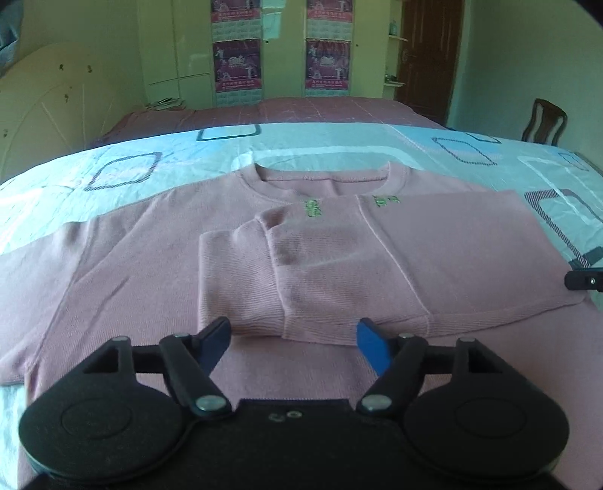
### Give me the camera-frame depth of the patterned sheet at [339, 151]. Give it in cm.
As far as I can tell, the patterned sheet at [339, 151] is 37.0 cm from the camera.

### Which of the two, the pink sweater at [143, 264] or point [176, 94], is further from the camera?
Ranking the pink sweater at [143, 264] and point [176, 94] by depth, the farther comes out as point [176, 94].

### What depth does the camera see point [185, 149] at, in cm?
From the viewpoint of this photo, point [185, 149] is 38.0 cm away.

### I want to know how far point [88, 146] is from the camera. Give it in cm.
In this image, the depth of point [88, 146] is roughly 102.8 cm.

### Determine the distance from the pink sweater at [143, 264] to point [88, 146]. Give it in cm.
The actual distance between the pink sweater at [143, 264] and point [88, 146] is close to 133.9 cm.

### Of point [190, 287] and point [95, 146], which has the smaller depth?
Of point [190, 287] and point [95, 146], the lower depth value goes to point [190, 287].

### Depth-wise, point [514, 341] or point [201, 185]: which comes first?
Comparing point [514, 341] and point [201, 185], the smaller distance from the camera belongs to point [514, 341].

